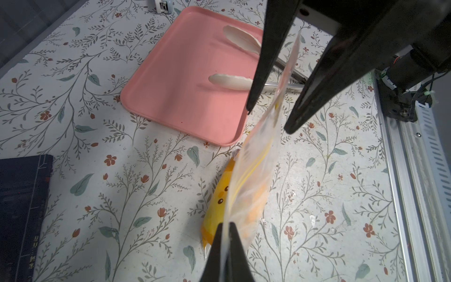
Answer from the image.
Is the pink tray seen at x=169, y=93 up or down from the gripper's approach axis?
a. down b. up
b
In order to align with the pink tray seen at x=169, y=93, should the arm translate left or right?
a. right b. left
b
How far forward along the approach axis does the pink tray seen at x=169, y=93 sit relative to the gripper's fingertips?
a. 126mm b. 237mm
b
